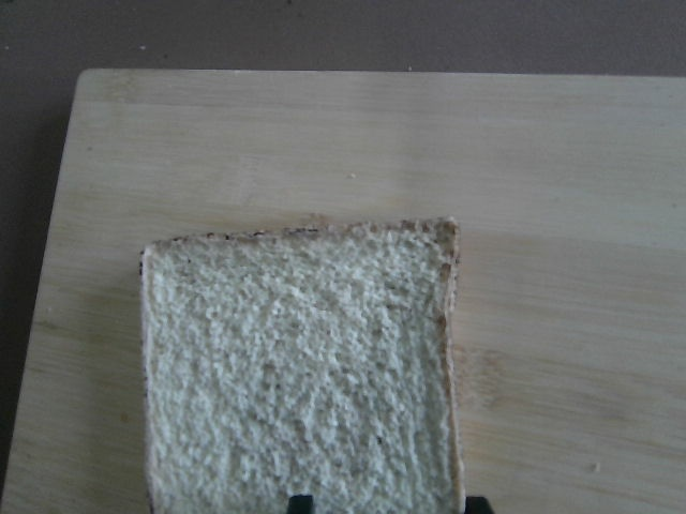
Which of the point at x=131, y=449 or the point at x=478, y=386 is the shorter distance from the camera?
a: the point at x=478, y=386
b: the point at x=131, y=449
a
If I'm looking through this camera, how far away is the point at x=451, y=337?
a: 0.093 metres
b: 0.054 metres
c: 0.279 metres
d: 0.161 metres
d
Find the depth of the point at x=576, y=427.
a: 0.098 metres
b: 0.149 metres
c: 0.065 metres
d: 0.043 metres
b
